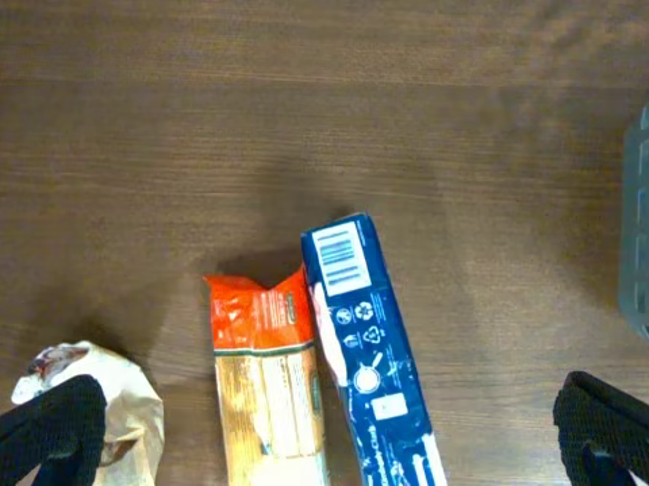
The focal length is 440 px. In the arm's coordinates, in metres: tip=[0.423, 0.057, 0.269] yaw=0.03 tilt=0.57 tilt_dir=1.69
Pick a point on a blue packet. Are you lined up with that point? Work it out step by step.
Blue packet: pixel (360, 321)
Going straight down, the gripper lands at: (359, 326)
Gap right in the image: about 0.000 m
Gap up in the image: about 0.003 m
Image right, in the arm's axes = (cos(yaw), sin(yaw)) = (cos(0.03), sin(0.03)) = (1.000, 0.030)
Image up, in the arm's axes = (-sin(yaw), cos(yaw)) = (-0.030, 1.000)
Move = gap right * image right + gap up * image up = 0.000 * (1.000, 0.030) + 0.003 * (-0.030, 1.000) = (0.000, 0.003) m
New position = tip + move = (0.423, 0.057) + (0.000, 0.003) = (0.423, 0.060) m
Length of the move = sqrt(0.000^2 + 0.003^2) = 0.003 m
Lined up (within 0.02 m)? 0.003 < 0.02, so yes
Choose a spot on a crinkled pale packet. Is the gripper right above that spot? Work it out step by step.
Crinkled pale packet: pixel (65, 362)
Going straight down, the gripper lands at: (359, 326)
Gap right in the image: about -0.223 m
Gap up in the image: about -0.032 m
Image right, in the arm's axes = (cos(yaw), sin(yaw)) = (cos(0.03), sin(0.03)) = (1.000, 0.030)
Image up, in the arm's axes = (-sin(yaw), cos(yaw)) = (-0.030, 1.000)
Move = gap right * image right + gap up * image up = -0.223 * (1.000, 0.030) + (-0.032) * (-0.030, 1.000) = (-0.222, -0.039) m
New position = tip + move = (0.423, 0.057) + (-0.222, -0.039) = (0.201, 0.018) m
Length of the move = sqrt((-0.222)^2 + (-0.039)^2) = 0.225 m
Lined up (within 0.02 m)? 0.225 >= 0.02, so no
